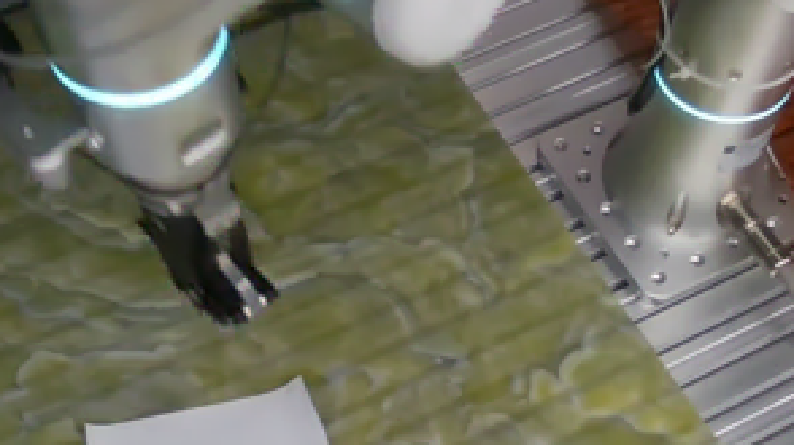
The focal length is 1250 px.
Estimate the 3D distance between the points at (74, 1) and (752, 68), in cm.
61.2
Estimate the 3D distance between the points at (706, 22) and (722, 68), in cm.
4.3
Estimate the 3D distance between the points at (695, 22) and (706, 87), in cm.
6.1
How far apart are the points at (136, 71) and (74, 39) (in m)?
0.036
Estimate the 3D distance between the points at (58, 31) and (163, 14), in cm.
5.6
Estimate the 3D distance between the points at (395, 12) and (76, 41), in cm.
16.6
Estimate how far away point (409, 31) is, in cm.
61.4
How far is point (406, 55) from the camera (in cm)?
63.5
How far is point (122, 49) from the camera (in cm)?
63.9
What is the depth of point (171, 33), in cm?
64.3
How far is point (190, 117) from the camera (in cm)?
70.3
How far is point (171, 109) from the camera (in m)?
0.691
